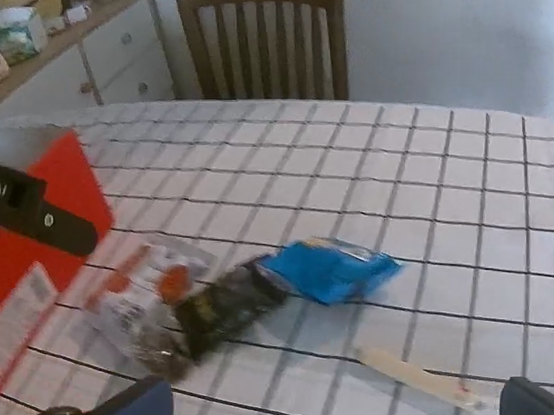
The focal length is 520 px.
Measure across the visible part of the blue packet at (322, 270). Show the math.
True size: about 8.0 cm
Endpoints: (266, 255), (379, 286)
Apparent size = sqrt((379 - 266)^2 + (286 - 255)^2) = 117 px
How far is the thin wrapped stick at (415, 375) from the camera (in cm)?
31.8
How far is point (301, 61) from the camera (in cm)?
111.4
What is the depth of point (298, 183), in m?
0.46
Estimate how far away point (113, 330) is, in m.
0.34
